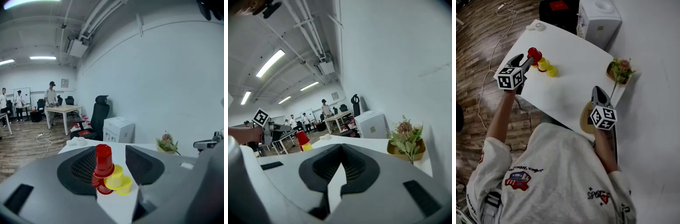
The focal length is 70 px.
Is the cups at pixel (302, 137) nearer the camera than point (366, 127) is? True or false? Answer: True
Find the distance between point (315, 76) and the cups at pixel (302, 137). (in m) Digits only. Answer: 4.42
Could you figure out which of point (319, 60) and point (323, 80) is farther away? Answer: point (323, 80)
